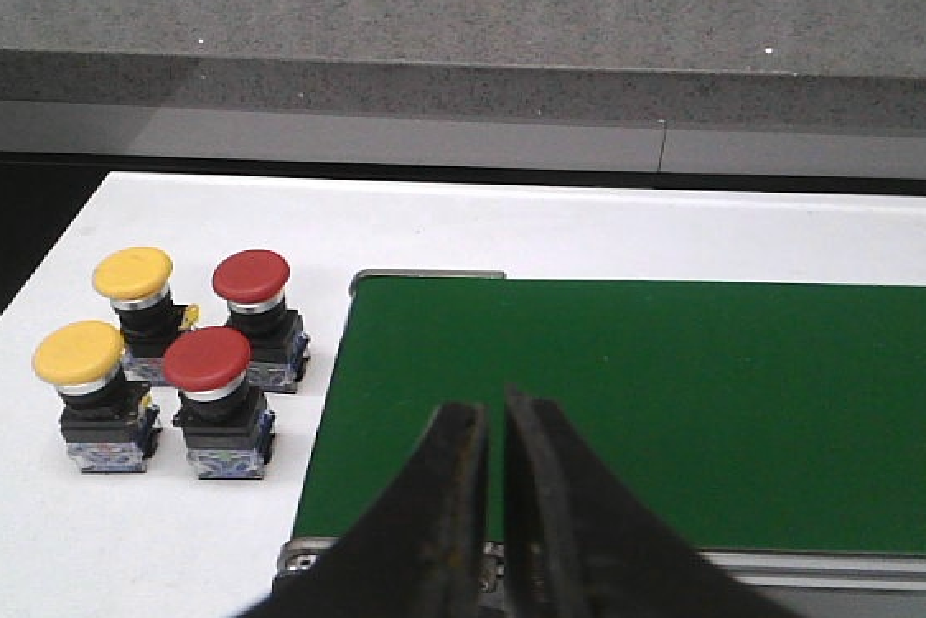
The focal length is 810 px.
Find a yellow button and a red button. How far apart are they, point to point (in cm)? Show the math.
Yellow button: pixel (79, 353), depth: about 36.4 cm
Red button: pixel (206, 360), depth: about 36.2 cm
Difference across the image: about 5.7 cm
Depth difference = 36.4 - 36.2 = 0.2 cm
Distance = sqrt(difference across the image^2 + depth difference^2) = sqrt(5.7^2 + 0.2^2) = 5.7 cm
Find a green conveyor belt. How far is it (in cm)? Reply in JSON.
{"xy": [781, 417], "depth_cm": 34.3}
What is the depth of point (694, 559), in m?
0.074
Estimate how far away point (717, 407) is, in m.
0.348
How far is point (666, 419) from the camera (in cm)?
34.4
